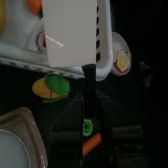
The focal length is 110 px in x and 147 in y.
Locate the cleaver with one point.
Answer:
[71, 28]

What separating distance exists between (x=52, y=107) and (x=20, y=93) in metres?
0.08

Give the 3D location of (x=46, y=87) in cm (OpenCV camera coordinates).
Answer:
(-8.5, 0.6, 25.3)

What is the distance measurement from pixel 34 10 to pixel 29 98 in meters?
0.17

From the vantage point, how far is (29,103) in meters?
0.26

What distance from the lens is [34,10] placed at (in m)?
0.28

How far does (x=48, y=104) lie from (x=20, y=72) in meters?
0.09

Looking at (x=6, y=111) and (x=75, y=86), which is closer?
(x=6, y=111)

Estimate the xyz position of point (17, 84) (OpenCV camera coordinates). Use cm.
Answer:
(-15.2, 0.0, 25.3)

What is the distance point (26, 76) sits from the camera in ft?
0.86

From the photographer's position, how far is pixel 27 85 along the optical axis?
26.2cm

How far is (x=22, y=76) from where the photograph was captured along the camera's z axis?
10.25 inches

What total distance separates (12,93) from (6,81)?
2.5 centimetres

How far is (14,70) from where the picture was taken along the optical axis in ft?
0.83

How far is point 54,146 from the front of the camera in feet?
0.20

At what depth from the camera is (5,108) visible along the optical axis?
23.3 cm
